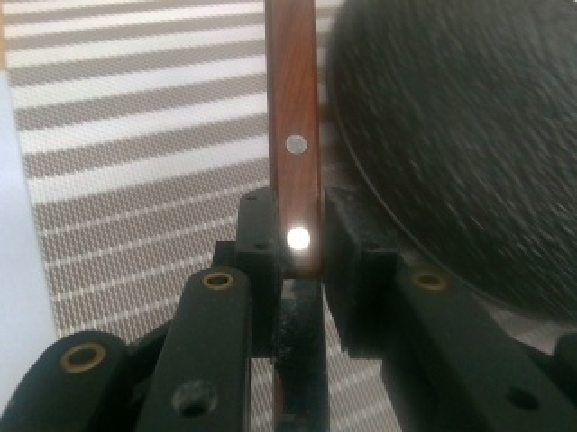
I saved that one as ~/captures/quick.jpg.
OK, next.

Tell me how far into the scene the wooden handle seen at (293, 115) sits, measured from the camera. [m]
0.106 meters
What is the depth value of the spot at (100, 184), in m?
0.153 meters
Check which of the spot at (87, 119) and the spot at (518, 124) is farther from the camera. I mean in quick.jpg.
the spot at (518, 124)
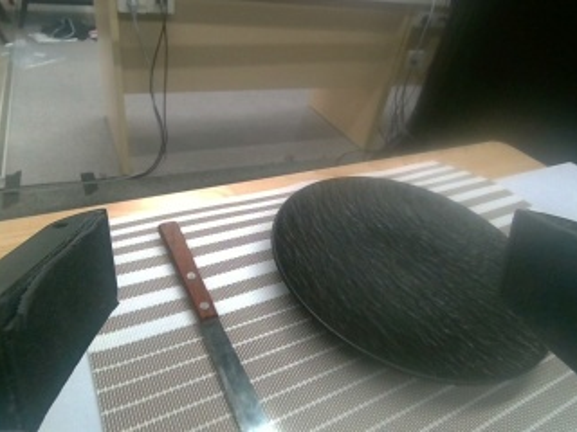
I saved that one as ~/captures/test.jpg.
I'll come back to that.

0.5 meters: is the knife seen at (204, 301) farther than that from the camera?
no
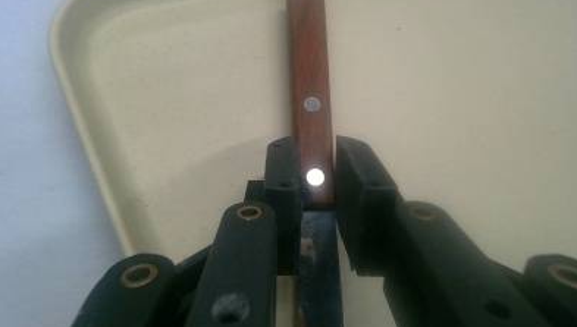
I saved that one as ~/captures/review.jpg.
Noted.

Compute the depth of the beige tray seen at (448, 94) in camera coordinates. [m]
0.152 meters
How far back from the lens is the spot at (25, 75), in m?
0.109 meters
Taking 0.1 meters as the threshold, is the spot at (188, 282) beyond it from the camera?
no
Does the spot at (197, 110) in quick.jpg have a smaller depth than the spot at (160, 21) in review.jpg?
no
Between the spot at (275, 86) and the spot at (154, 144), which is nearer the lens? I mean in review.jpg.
the spot at (154, 144)
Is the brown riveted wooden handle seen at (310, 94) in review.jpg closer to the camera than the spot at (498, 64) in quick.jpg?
yes
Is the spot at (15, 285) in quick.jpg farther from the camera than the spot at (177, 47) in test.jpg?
no
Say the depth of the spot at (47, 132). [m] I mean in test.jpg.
1.600 meters
